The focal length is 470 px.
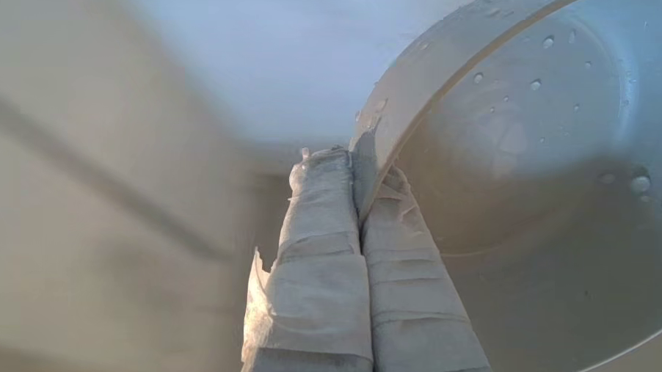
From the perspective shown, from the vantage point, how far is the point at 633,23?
141 millimetres

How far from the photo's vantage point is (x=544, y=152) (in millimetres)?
173

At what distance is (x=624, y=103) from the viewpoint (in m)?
0.163

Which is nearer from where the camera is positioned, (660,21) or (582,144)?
(660,21)

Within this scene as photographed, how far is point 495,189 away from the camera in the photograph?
18.0cm

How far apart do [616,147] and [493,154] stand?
0.146 ft

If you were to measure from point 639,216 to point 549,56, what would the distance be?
0.246 feet

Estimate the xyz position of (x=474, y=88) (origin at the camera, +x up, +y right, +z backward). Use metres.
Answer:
(0.031, 0.046, -0.156)

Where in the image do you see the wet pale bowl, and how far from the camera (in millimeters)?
(573, 169), 179 millimeters

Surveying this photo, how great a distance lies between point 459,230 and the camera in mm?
187

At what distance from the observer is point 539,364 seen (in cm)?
18.2

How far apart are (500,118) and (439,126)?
0.021m

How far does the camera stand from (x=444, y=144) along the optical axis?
0.167m

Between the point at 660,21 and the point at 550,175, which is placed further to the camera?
the point at 550,175

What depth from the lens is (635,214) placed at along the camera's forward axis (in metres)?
0.181

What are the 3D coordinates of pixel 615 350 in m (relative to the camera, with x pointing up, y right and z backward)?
(-0.060, 0.104, -0.177)

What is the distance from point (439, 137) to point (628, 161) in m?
0.071
